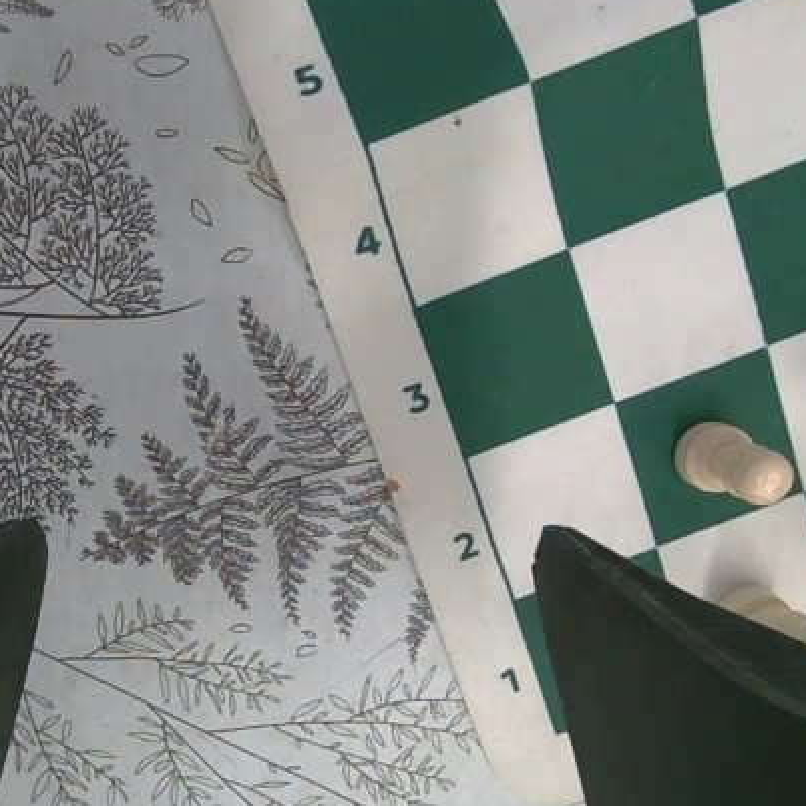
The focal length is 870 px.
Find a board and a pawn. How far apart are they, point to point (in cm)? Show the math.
Board: at (682, 167), depth ~ 18.9 cm
Pawn: at (724, 465), depth ~ 18.5 cm
Gap across the image ~ 6.6 cm
Depth gap = 18.9 - 18.5 = 0.4 cm
Distance = sqrt(gap across the image**2 + depth gap**2) = sqrt(6.6**2 + 0.4**2) = 6.6 cm
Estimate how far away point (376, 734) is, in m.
0.21
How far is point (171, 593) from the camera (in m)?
0.21
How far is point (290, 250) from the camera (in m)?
0.19
